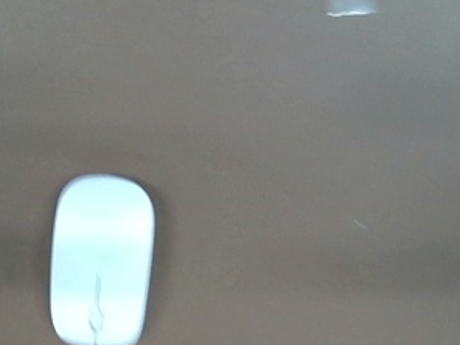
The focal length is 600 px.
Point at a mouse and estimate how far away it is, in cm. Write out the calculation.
Position in the image: (104, 213)
Edges: (51, 256), (150, 267)
Apparent size = √((150 − 51)² + (267 − 256)²) = 100 px
Real size ≈ 6.0 cm
Depth = focal length × real size ÷ apparent size = 600 × 6.0 ÷ 100 = 36.0 cm
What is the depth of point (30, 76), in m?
0.337
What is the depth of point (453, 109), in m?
0.343
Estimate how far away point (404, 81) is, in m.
0.337
